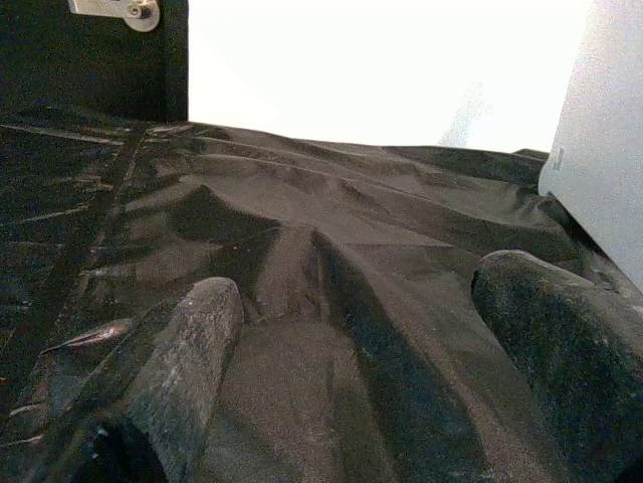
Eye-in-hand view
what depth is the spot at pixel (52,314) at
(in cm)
roughly 18.2 cm
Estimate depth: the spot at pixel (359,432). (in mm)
roughly 168 mm
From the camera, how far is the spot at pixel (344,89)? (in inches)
roughly 22.0 in
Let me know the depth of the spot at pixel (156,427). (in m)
roughly 0.060 m
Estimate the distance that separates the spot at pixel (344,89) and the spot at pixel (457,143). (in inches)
roughly 7.6 in
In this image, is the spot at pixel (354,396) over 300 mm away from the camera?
nope
